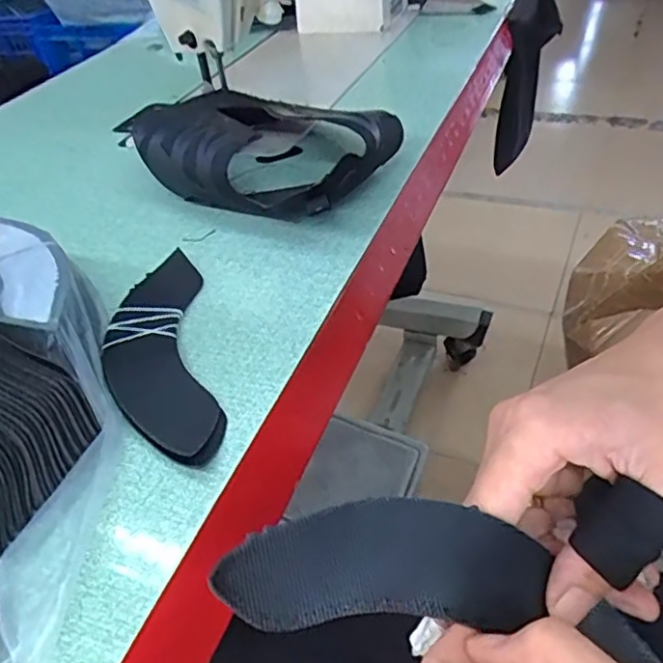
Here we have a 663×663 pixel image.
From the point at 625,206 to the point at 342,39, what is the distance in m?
1.69

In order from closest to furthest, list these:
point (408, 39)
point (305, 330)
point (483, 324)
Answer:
point (305, 330) → point (408, 39) → point (483, 324)

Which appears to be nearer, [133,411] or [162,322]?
[133,411]

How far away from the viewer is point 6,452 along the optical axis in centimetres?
25.7

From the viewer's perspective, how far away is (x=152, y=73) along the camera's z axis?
0.84 metres

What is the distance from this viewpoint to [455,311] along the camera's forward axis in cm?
130.9

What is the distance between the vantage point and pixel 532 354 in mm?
1396

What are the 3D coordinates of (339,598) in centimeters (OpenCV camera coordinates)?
(0.3, 9.1, 21.3)

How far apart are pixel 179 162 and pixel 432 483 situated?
34.35 inches

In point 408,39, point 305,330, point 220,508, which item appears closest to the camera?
point 220,508

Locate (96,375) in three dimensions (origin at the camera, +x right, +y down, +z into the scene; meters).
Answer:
(-0.122, 0.023, 0.322)

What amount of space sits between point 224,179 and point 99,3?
1746 millimetres

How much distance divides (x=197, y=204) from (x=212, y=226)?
36 millimetres

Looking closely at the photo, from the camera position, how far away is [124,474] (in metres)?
0.29

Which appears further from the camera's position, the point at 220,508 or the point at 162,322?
the point at 162,322

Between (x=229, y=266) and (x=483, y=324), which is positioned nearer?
(x=229, y=266)

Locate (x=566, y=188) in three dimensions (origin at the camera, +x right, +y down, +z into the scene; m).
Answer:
(0.787, -0.478, 2.091)

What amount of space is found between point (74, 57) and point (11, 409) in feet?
7.23

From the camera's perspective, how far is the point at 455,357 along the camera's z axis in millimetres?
1358

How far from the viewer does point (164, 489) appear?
11.08 inches

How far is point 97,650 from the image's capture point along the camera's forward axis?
0.754 feet

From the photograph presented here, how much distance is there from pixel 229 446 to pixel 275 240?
7.16 inches

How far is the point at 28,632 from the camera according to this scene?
23.4 centimetres
